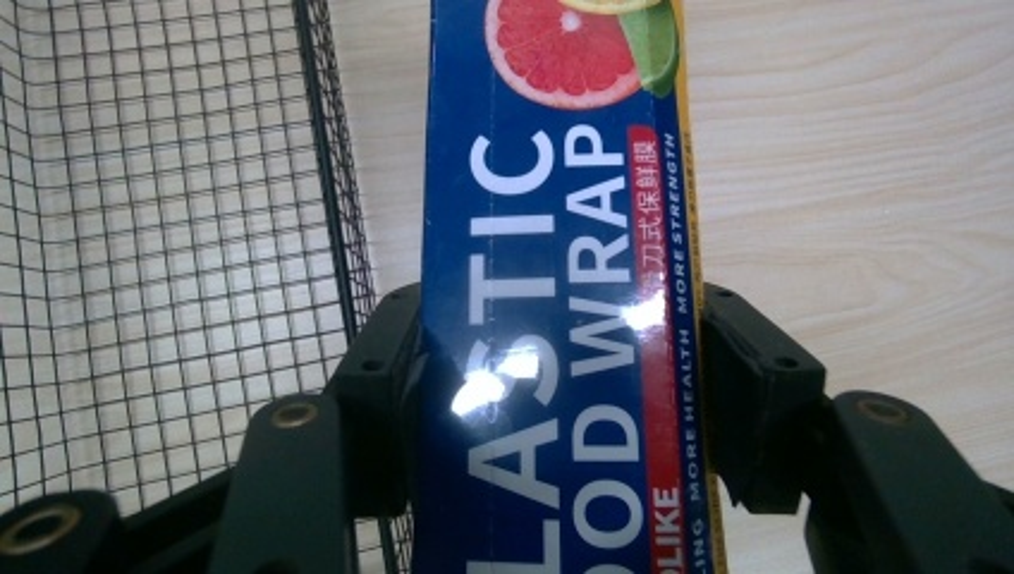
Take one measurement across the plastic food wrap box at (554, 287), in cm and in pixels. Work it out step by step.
Physical size: about 4.7 cm
Opposite edges: (422, 287), (701, 287)
Apparent size = 701 - 422 = 279 px
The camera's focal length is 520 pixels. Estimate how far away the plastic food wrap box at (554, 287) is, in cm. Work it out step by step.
Distance from the camera = focal length * physical size / apparent size = 520 * 4.7 / 279 = 8.8 cm
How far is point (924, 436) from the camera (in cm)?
6.2
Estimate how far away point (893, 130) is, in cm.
28.3
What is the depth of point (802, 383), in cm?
7.0
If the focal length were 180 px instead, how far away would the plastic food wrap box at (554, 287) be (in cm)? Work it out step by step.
Distance from the camera = focal length * physical size / apparent size = 180 * 4.7 / 279 = 3.0 cm
